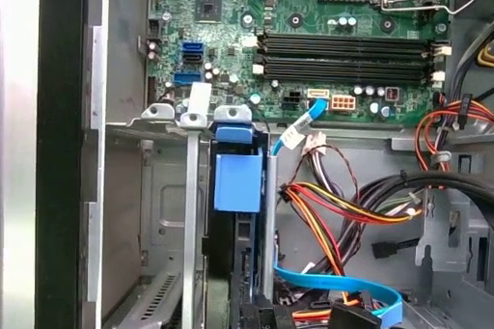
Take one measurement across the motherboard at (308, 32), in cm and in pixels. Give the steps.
Real size ≈ 24.1 cm
Edges: (149, 32), (448, 32)
Size in the image = 448 - 149 = 299 px
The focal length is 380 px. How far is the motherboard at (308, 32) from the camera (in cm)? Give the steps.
Distance = focal length × real size / size in the image = 380 × 24.1 / 299 = 30.6 cm
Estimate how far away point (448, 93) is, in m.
0.308
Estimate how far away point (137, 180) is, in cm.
31.4
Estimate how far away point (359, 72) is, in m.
0.303
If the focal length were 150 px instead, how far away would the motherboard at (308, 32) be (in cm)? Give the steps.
Distance = focal length × real size / size in the image = 150 × 24.1 / 299 = 12.1 cm
